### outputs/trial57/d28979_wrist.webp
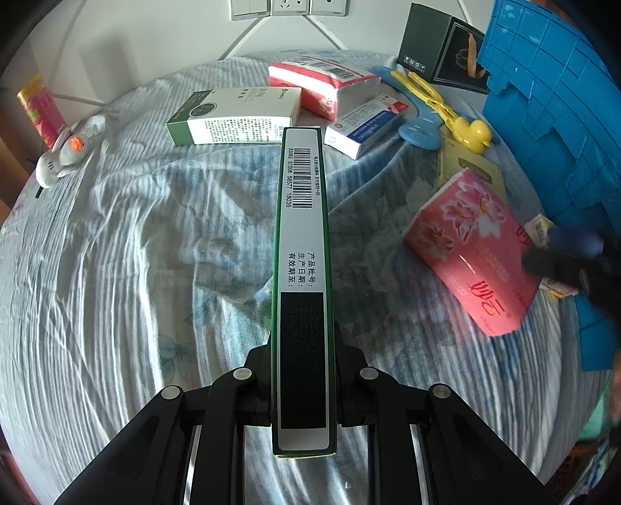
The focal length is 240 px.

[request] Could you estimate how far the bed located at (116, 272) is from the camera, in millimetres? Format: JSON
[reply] {"value_mm": 163}
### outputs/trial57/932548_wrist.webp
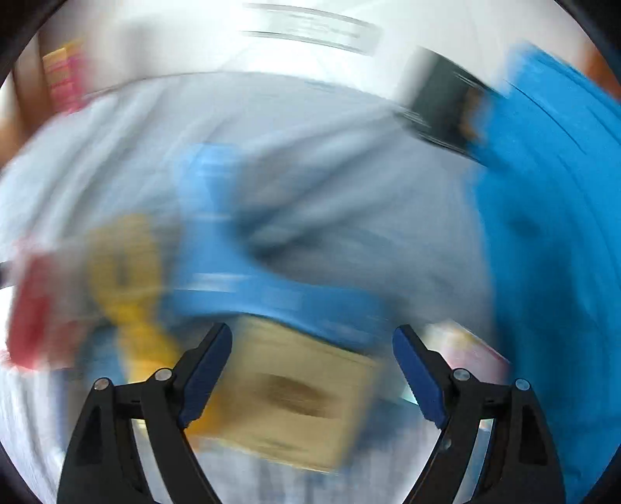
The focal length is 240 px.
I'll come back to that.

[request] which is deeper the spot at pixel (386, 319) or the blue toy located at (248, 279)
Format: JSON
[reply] {"value": "spot at pixel (386, 319)"}
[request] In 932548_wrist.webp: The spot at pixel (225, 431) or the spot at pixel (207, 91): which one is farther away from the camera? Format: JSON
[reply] {"value": "spot at pixel (207, 91)"}
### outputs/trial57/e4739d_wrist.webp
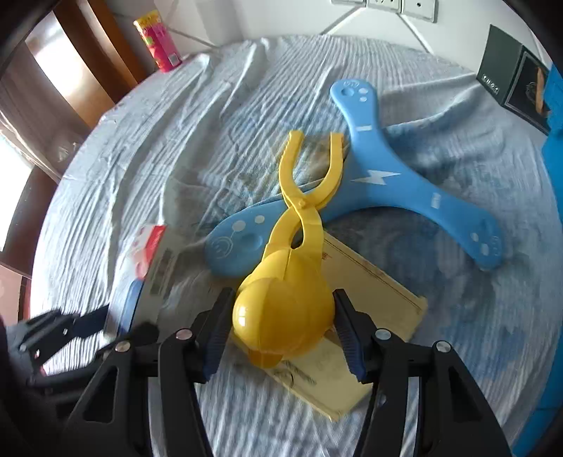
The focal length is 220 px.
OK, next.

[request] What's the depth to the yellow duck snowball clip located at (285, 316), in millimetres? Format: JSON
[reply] {"value_mm": 88}
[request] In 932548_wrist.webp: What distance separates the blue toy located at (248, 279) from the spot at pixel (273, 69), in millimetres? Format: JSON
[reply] {"value_mm": 513}
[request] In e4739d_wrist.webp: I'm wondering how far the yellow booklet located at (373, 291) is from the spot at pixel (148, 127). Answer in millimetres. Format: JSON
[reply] {"value_mm": 390}
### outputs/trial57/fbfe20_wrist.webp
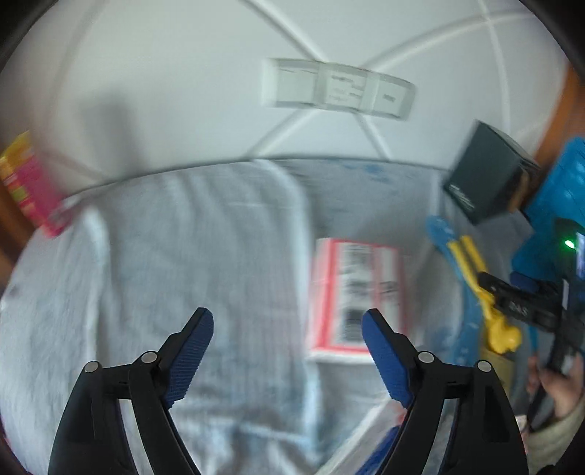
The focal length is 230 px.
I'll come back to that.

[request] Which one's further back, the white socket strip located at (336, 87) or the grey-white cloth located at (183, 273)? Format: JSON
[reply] {"value": "white socket strip"}
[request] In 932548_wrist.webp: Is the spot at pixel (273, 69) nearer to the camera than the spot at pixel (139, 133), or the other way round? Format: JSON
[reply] {"value": "spot at pixel (139, 133)"}
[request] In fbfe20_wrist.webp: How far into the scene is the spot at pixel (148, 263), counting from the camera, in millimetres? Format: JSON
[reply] {"value_mm": 241}
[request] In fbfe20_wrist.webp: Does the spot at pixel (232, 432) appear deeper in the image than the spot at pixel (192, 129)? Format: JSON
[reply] {"value": false}
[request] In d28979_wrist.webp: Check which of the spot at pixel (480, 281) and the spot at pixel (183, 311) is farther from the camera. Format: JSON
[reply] {"value": "spot at pixel (183, 311)"}
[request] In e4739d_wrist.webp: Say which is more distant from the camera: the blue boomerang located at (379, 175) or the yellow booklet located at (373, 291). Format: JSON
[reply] {"value": "blue boomerang"}
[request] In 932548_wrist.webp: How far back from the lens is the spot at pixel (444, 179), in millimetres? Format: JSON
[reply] {"value_mm": 333}
